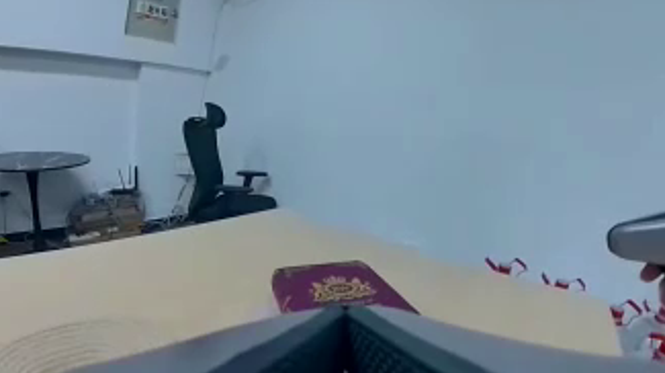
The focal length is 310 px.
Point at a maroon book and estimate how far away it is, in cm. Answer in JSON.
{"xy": [303, 287], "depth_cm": 41.9}
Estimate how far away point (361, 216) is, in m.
1.888
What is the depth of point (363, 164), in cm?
186.4
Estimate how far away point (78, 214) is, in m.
1.889
